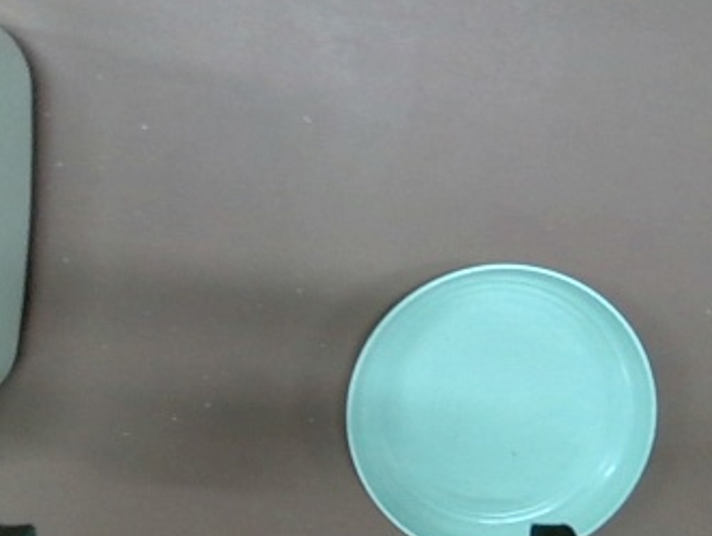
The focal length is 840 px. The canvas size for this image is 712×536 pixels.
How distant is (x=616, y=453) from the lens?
0.560m

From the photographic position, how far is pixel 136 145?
53.6 cm

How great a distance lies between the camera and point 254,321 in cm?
55.6

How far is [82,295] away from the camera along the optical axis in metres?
0.551

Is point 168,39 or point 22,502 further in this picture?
point 22,502

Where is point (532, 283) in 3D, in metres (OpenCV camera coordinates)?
(0.114, 0.009, 0.542)

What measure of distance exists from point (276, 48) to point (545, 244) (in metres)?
0.217

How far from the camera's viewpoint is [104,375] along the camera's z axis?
55.9cm

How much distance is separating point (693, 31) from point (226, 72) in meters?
0.302

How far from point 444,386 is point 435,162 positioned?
14.8 centimetres

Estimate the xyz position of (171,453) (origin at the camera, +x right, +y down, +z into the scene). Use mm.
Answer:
(-126, 125, 568)

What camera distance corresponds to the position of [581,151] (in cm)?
54.3

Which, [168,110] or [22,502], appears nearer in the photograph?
[168,110]

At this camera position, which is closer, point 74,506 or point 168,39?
point 168,39

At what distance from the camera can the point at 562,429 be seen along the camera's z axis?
564mm

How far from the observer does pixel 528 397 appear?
0.560 m

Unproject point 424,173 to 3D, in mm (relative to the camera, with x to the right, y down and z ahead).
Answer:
(45, -62, 543)

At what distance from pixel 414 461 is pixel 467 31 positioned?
11.21 inches

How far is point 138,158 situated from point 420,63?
0.193m

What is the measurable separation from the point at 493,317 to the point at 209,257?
19.1 cm

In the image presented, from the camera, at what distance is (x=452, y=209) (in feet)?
1.794
